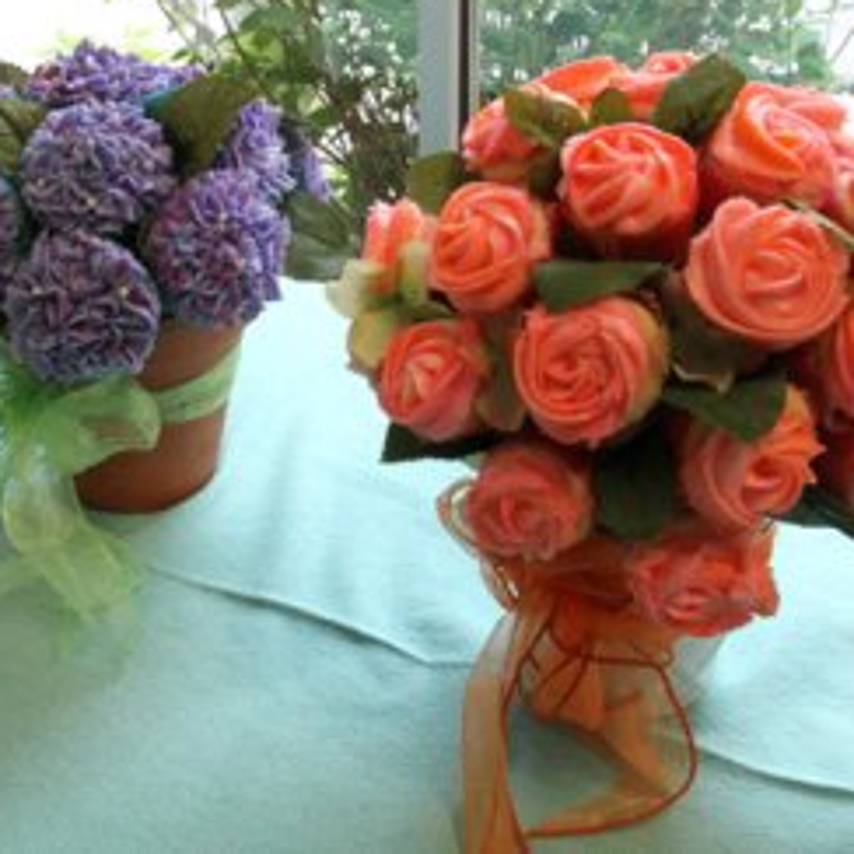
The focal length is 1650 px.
The 3D distance between the green leaf decoration near (589,281) and the sheer green ribbon near (57,456) comes to 0.303 m.
Measured from the camera, the terracotta pot near (176,439) is 0.865 m away.
Measured across, the orange frosting rose near (768,274) comes to 0.058 m.
